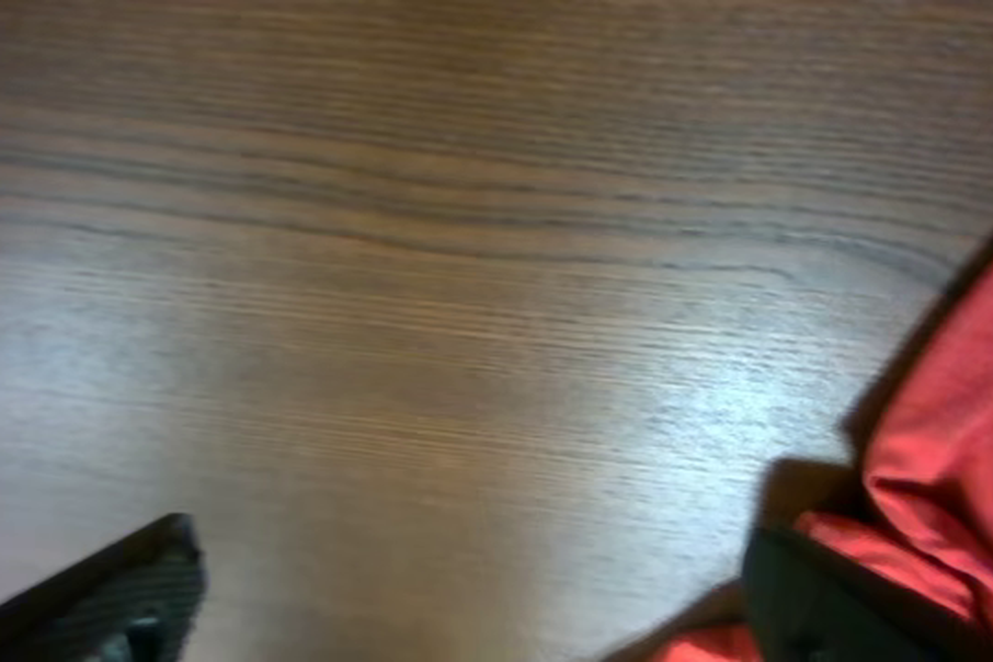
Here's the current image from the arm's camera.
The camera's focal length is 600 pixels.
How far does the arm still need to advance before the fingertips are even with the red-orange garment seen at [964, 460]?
The red-orange garment seen at [964, 460] is 0.08m ahead.
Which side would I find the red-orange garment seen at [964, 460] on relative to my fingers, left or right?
Right for the red-orange garment seen at [964, 460].
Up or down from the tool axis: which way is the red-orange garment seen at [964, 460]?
You'd move down.
